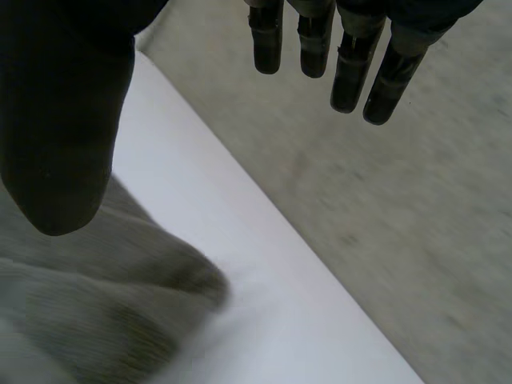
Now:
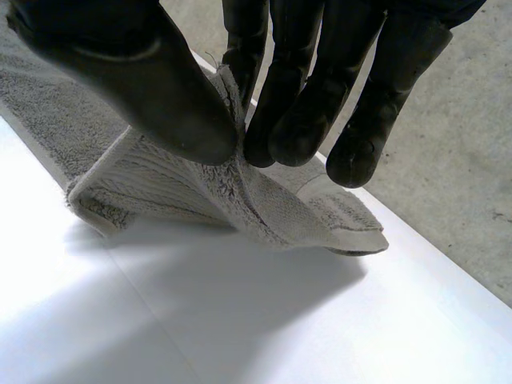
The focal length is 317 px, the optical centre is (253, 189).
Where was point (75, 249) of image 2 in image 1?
out of view
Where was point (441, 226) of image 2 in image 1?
[395, 318]
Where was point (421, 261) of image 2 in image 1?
[365, 364]
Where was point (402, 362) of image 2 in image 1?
out of view
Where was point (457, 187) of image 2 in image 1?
[414, 283]
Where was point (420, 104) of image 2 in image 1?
[388, 194]
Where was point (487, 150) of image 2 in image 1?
[446, 253]
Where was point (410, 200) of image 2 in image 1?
[369, 286]
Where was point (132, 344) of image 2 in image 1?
out of view
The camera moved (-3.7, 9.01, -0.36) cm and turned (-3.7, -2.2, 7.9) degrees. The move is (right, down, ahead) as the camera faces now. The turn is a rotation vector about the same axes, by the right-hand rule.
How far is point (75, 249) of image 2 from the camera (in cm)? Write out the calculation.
Match in image 1: out of view, so can't triangulate
Estimated depth ≈ 16.9 cm
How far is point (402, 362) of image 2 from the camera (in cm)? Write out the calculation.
Match in image 1: out of view, so can't triangulate
Estimated depth ≈ 24.4 cm
